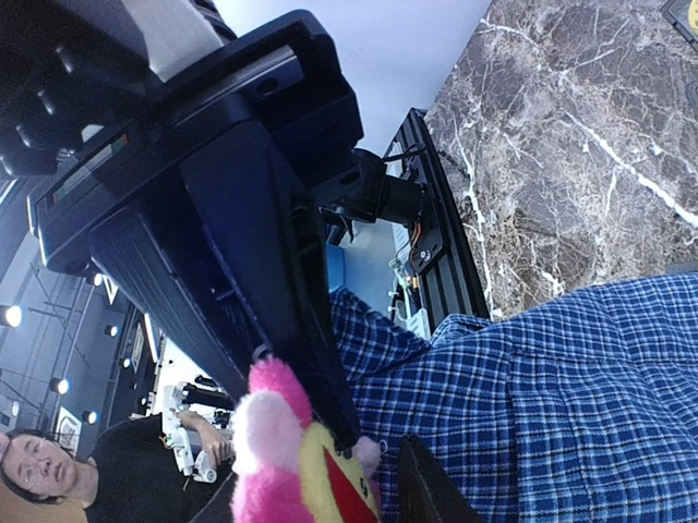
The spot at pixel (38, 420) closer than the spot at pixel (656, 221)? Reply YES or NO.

NO

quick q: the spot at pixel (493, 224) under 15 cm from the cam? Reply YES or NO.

NO

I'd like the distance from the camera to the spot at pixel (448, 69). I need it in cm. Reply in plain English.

52.2 cm, roughly.

